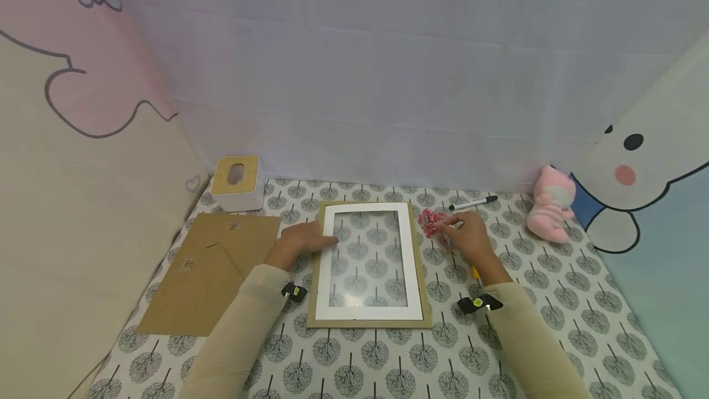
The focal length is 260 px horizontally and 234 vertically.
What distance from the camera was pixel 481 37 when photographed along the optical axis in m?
0.451

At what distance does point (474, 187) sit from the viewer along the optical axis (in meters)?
0.727

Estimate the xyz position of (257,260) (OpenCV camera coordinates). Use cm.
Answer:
(-21.9, 15.0, 58.3)

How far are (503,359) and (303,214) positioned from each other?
52.0 centimetres

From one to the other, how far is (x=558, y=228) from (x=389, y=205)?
390 millimetres

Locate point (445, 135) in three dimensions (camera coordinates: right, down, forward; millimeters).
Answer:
(204, -163, 606)

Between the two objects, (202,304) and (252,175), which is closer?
(202,304)

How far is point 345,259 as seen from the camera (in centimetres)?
59.8

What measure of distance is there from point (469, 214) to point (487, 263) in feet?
0.387

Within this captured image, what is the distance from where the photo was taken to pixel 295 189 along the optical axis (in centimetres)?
71.9

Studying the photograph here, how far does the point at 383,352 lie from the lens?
1.578 ft

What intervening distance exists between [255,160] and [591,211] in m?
0.837

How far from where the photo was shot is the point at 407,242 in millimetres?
604

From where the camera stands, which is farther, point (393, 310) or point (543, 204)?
point (543, 204)

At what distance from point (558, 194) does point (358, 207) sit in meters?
0.475

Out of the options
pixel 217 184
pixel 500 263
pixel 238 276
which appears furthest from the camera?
pixel 217 184

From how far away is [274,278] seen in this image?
44.9 cm

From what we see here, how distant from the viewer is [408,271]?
56.8 cm

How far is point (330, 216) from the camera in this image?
654 millimetres

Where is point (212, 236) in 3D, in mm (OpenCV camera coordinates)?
(-333, 97, 613)

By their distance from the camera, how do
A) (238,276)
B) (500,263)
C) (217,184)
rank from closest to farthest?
1. (500,263)
2. (238,276)
3. (217,184)

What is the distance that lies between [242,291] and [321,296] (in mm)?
162

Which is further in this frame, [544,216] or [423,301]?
[544,216]
